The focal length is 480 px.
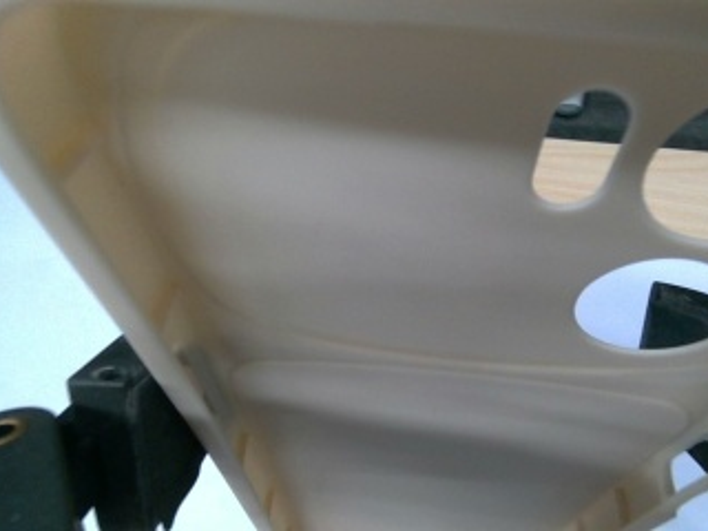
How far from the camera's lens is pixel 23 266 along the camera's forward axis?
1.307 feet

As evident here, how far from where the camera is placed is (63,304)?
363mm

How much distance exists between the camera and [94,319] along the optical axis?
0.346 meters

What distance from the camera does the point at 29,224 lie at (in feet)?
1.392

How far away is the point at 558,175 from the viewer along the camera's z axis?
1.062 feet

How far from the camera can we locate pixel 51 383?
32.7cm

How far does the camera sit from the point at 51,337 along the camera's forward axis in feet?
1.144
